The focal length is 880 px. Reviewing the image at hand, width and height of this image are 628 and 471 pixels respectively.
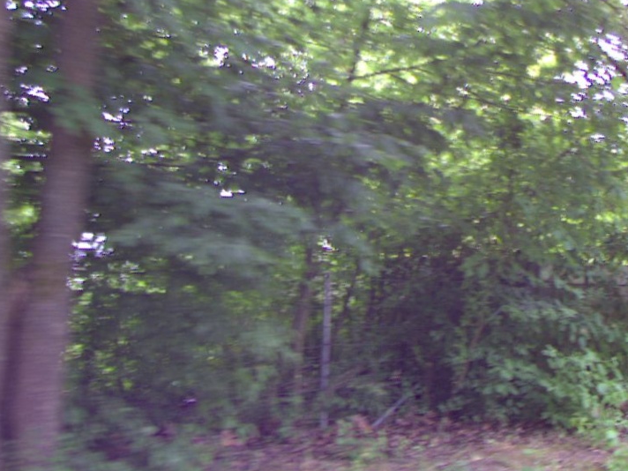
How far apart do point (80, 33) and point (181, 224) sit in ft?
2.82

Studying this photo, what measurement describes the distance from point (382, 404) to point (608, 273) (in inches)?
82.7

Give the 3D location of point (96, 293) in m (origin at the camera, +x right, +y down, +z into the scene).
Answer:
(-1.03, 0.26, 4.06)

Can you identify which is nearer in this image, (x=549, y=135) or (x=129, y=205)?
(x=129, y=205)

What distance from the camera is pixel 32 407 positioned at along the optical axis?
6.17 m

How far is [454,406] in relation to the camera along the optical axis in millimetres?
6690

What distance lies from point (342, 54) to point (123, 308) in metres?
1.78

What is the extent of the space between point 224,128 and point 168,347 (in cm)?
150

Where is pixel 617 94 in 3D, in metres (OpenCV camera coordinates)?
(1.98, -0.88, 5.96)

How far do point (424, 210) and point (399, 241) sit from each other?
1052 millimetres

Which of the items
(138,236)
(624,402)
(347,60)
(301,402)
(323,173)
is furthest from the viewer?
(624,402)

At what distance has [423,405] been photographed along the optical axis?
23.1 ft

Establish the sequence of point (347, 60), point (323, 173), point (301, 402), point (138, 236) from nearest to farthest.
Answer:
point (138, 236), point (347, 60), point (323, 173), point (301, 402)

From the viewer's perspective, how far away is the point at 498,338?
22.6 ft

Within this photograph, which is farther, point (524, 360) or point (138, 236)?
point (524, 360)

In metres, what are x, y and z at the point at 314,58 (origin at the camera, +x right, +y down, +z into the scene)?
(0.00, -0.71, 3.69)

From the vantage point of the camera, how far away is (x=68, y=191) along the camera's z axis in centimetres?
411

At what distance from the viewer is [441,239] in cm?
789

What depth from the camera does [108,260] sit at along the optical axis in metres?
4.05

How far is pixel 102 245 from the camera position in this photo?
128 inches

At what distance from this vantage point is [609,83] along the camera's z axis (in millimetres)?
5824

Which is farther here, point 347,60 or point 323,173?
point 323,173

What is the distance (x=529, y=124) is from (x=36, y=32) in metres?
4.30
